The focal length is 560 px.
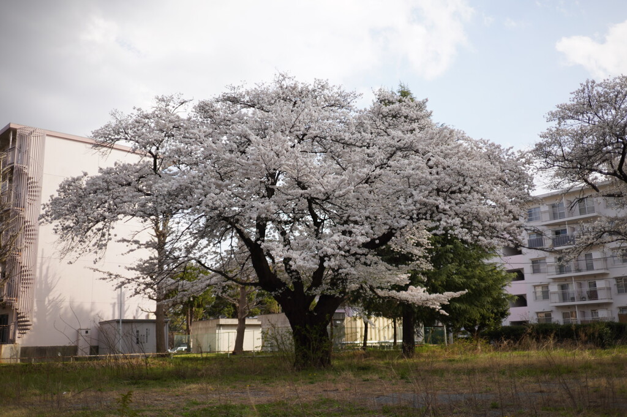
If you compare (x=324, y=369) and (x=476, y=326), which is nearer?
(x=324, y=369)

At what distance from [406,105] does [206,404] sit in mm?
14248

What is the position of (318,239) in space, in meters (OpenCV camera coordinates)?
(0.13, 0.88, 16.03)

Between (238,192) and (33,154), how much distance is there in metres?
23.4

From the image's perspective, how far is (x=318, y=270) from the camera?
16.8 m

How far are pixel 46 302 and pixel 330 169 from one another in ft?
81.1

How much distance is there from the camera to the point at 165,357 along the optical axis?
21.8 metres

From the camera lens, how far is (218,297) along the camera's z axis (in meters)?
49.5

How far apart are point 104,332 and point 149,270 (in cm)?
636

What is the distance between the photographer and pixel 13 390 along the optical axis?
10734 millimetres

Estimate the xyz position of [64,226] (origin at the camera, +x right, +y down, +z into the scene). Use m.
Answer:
(-7.75, 0.57, 17.30)

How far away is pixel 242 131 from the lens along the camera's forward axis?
16594mm

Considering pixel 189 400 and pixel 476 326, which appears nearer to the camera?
pixel 189 400

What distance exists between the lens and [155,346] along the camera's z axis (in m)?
33.0

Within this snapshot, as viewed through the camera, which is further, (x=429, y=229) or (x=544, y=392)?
(x=429, y=229)

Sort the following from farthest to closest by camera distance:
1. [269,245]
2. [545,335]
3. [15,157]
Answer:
[15,157] → [545,335] → [269,245]

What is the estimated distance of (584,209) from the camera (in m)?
51.3

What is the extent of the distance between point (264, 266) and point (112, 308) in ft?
75.1

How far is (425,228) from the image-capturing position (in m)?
18.9

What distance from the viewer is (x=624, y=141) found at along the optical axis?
715 inches

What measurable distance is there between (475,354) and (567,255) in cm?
532

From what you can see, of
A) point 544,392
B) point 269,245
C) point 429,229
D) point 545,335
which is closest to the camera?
point 544,392

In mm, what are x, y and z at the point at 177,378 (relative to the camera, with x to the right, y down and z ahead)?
(-3485, 4338, 14203)
